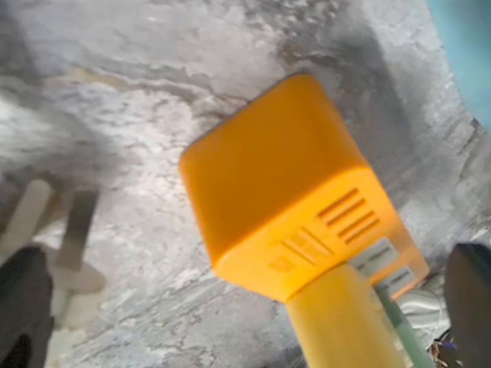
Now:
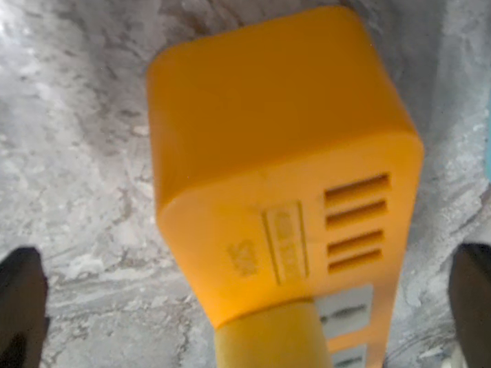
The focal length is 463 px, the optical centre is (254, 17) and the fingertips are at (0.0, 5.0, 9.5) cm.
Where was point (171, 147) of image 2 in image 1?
[207, 224]
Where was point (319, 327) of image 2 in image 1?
[356, 276]
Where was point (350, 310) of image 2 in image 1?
[379, 254]
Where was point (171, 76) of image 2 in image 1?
[196, 171]
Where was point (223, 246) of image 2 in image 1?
[264, 266]
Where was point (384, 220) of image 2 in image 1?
[370, 206]
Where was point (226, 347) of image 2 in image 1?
[294, 312]
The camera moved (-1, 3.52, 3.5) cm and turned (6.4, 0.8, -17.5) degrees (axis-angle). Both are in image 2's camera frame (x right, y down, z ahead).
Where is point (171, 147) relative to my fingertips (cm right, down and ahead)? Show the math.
In image 1: (207, 224)
Lens distortion: small, but non-square pixels can throw off triangulation
Estimated depth ≈ 8.0 cm
Right of the camera = (x - centre x) × depth / focal length = (171 - 254) × 8.0 / 463 = -1.4 cm
Down from the camera = (y - centre y) × depth / focal length = (147 - 17) × 8.0 / 463 = 2.2 cm
From the fingertips = (right, down, depth) - fingertips = (-1.4, 2.2, 8.0) - (0.0, 5.0, 9.5) = (-1.4, -2.8, -1.5) cm
Would the fingertips close on that exact spot? no
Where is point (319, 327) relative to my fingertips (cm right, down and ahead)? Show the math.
In image 1: (356, 276)
Lens distortion: small, but non-square pixels can throw off triangulation
Estimated depth ≈ 10.4 cm
Right of the camera ≈ 1.5 cm
Down from the camera ≈ 6.5 cm
From the fingertips = (right, down, depth) - fingertips = (1.5, 6.5, 10.4) - (0.0, 5.0, 9.5) = (1.5, 1.5, 0.9) cm
Would the fingertips close on that exact spot? maybe
